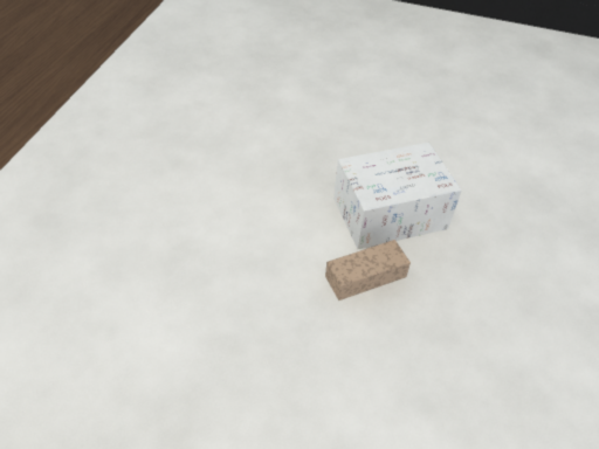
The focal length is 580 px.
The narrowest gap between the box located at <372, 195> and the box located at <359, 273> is 1.2cm.
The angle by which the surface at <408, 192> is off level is 0°.
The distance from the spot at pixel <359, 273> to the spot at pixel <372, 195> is 6.3cm.
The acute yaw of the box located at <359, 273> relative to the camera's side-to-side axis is 23°.
